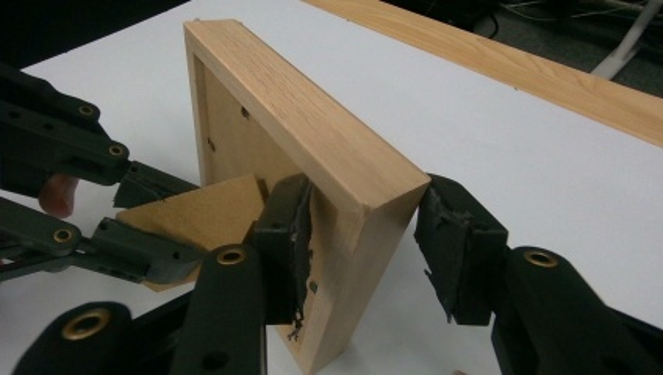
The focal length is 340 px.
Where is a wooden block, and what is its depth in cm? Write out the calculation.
Position in the image: (205, 217)
Edges: (186, 193), (201, 248)
Size in pixels = √((201 - 186)² + (248 - 193)²) = 57 px
Actual size ≈ 2.3 cm
Depth = focal length × actual size / size in pixels = 340 × 2.3 / 57 = 13.7 cm
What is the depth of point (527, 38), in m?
1.48
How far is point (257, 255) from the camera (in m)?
0.07
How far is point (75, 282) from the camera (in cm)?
20.6
